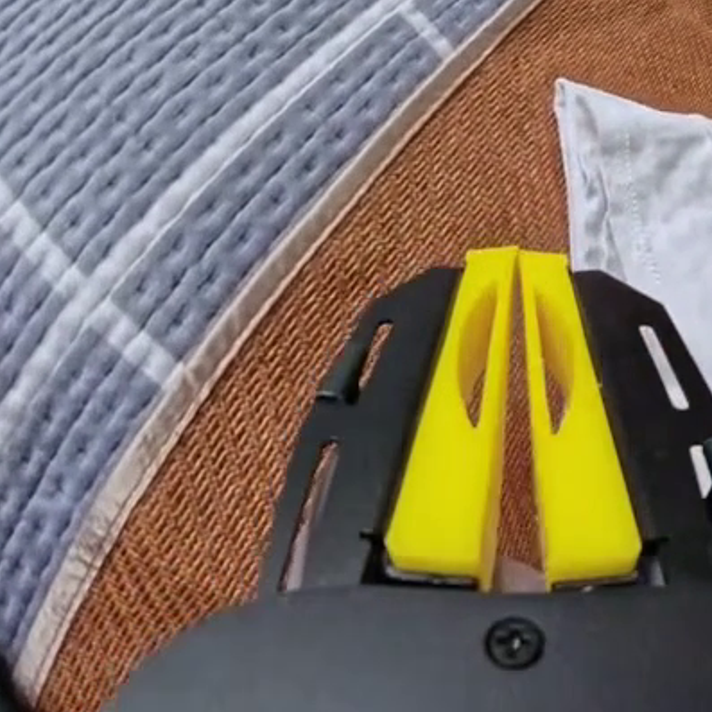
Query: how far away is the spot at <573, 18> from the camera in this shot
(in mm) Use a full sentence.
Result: The spot at <573, 18> has a depth from the camera of 303 mm.
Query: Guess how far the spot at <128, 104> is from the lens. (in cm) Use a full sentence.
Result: The camera sees the spot at <128, 104> at a depth of 24 cm.
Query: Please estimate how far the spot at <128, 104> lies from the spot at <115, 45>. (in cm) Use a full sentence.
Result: The estimated distance from the spot at <115, 45> to the spot at <128, 104> is 4 cm.
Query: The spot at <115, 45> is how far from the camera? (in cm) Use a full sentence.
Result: The distance between the lens and the spot at <115, 45> is 23 cm.
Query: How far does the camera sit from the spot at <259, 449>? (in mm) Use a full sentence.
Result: Seen from the camera, the spot at <259, 449> lies at a depth of 251 mm.
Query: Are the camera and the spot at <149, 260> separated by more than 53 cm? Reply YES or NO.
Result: NO
